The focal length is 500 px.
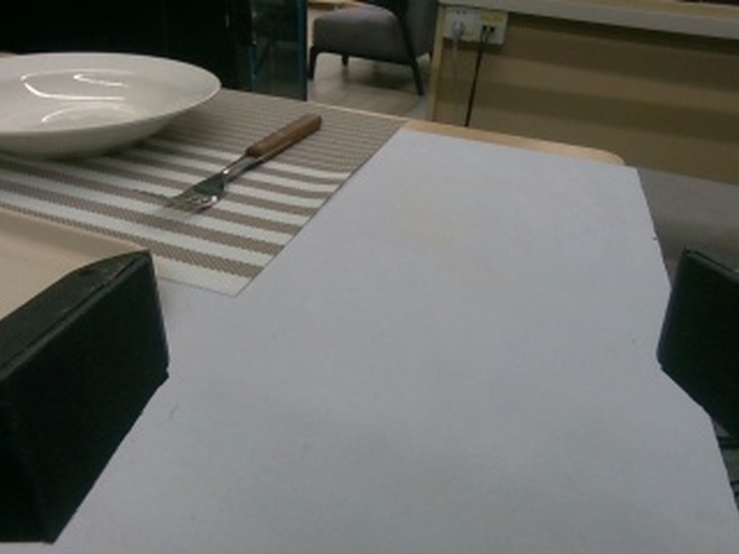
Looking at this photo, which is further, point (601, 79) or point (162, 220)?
point (601, 79)

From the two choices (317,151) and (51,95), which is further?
(51,95)

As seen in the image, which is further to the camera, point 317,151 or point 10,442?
point 317,151

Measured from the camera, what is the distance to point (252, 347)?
19.9 centimetres

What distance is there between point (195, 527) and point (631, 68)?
5.073ft

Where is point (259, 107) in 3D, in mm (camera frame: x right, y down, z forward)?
(-102, -159, 470)

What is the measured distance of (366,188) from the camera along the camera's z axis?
33.3 cm

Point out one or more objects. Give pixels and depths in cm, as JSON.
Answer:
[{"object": "plate", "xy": [47, 98], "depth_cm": 40.9}, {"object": "fork", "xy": [245, 160], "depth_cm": 35.0}]

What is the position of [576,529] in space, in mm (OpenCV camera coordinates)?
(59, 72, 141)

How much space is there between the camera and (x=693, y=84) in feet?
4.281

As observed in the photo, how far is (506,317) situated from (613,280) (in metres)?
0.072

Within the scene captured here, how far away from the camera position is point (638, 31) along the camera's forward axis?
1288 millimetres

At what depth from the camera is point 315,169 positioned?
0.353 metres

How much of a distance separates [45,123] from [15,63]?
7.4 cm

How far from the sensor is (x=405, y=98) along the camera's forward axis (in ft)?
10.587

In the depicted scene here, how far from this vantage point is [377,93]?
3302 mm

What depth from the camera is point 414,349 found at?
203 millimetres

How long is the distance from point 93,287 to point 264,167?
0.964ft
